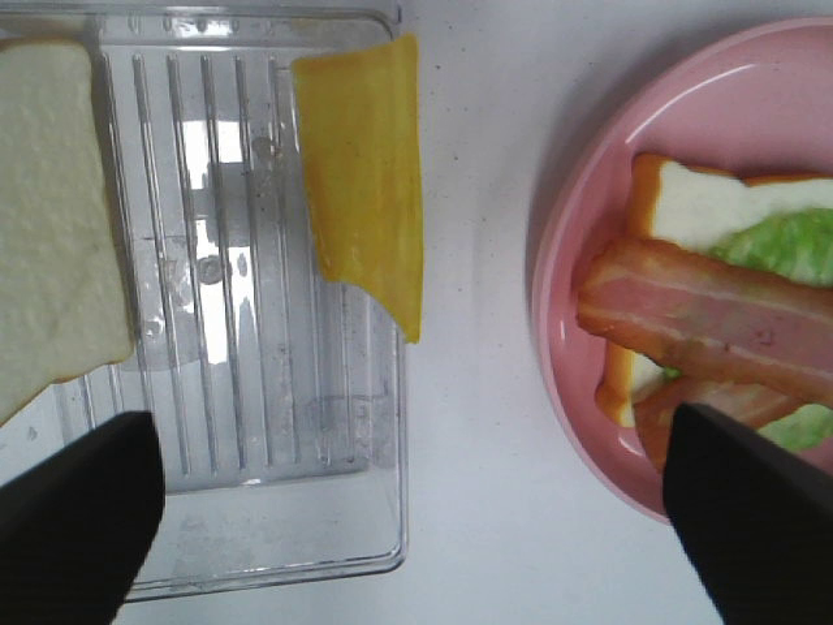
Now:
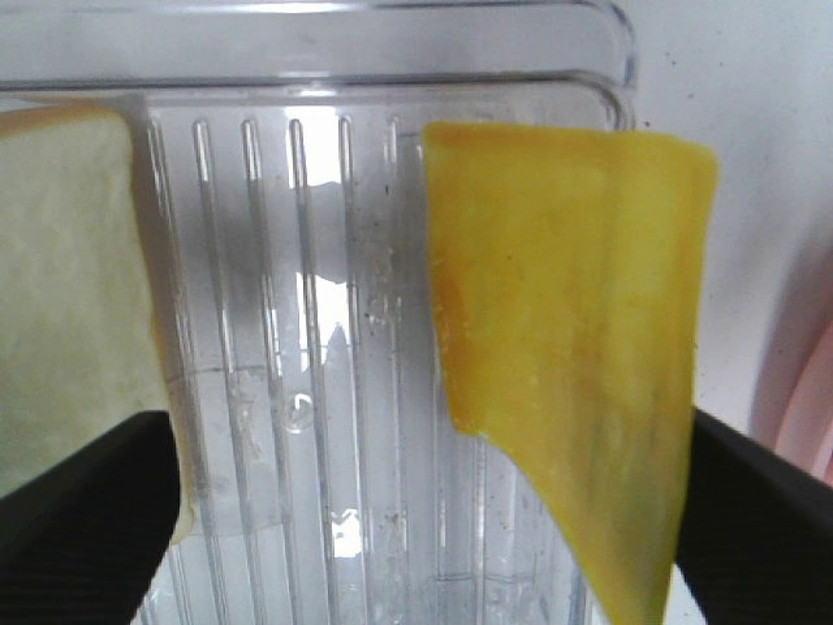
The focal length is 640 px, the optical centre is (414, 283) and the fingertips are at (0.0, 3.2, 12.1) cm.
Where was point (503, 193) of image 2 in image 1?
[342, 100]
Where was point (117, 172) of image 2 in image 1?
[81, 82]
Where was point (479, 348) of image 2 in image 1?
[335, 212]
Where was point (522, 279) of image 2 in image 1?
[357, 155]
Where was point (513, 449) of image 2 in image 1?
[361, 280]
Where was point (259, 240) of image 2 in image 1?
[179, 141]
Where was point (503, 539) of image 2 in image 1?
[363, 365]
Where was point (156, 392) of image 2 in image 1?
[107, 243]
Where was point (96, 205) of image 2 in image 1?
[70, 98]
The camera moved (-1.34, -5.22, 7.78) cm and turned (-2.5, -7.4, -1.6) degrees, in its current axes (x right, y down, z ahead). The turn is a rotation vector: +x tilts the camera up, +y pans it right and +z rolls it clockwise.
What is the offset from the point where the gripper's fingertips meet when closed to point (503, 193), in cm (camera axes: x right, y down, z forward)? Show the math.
Match in image 1: (342, 100)
Lens distortion: small
Without the rotation = (342, 100) rotated by (2.5, 7.4, 1.6) degrees = (430, 70)
Disparity in y = 70 − 193 = -123 px
Pixels from centre = 70 − 283 = -213 px
Depth = (focal length × move down − pixels from centre × move ahead) / disparity = (640 × (-5.22) − (-213) × 7.78) / (-123) = (-3340.8 − (-1657.14)) / (-123) = -1683.66 / (-123) = 13.7 cm
Right of the camera = (x − centre x) × depth / focal length = (503 − 414) × 13.7 / 640 = 1.9 cm
Down from the camera = (y − centre y) × depth / focal length = (193 − 283) × 13.7 / 640 = -1.9 cm
Offset = (right, down, depth) − fingertips = (1.9, -1.9, 13.7) − (0.0, 3.2, 12.1) = (1.9, -5.1, 1.6) cm
Between the fingers? no
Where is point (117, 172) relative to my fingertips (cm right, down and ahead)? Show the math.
Match in image 1: (81, 82)
Lens distortion: small
Without the rotation = (81, 82) rotated by (2.5, 7.4, 1.6) degrees = (182, 55)
Disparity in y = 55 − 172 = -117 px
Pixels from centre = 55 − 283 = -228 px
Depth = (focal length × move down − pixels from centre × move ahead) / disparity = (640 × (-5.22) − (-228) × 7.78) / (-117) = (-3340.8 − (-1773.84)) / (-117) = -1566.96 / (-117) = 13.4 cm
Right of the camera = (x − centre x) × depth / focal length = (117 − 414) × 13.4 / 640 = -6.2 cm
Down from the camera = (y − centre y) × depth / focal length = (172 − 283) × 13.4 / 640 = -2.3 cm
Offset = (right, down, depth) − fingertips = (-6.2, -2.3, 13.4) − (0.0, 3.2, 12.1) = (-6.2, -5.5, 1.3) cm
Between the fingers? no
